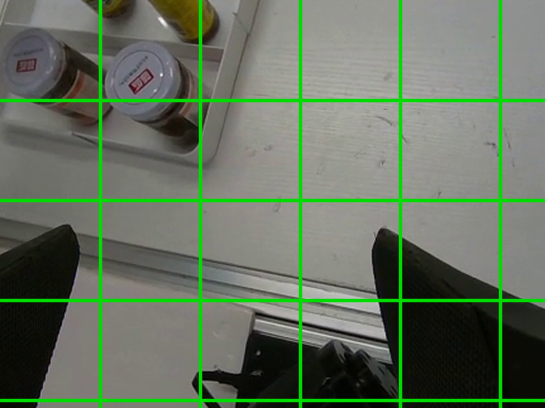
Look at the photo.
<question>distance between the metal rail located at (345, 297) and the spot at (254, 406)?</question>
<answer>14.6cm</answer>
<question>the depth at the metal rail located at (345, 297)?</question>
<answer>40.9cm</answer>
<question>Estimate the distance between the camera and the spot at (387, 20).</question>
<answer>43.0cm</answer>
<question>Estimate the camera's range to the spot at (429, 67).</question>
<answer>41.6cm</answer>
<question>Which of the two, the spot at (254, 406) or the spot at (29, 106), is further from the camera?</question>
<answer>The spot at (29, 106)</answer>
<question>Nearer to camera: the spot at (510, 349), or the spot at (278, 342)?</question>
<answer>The spot at (510, 349)</answer>
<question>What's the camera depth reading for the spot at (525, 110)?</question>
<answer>39.1cm</answer>
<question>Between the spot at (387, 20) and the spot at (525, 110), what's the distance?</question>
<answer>13.6cm</answer>
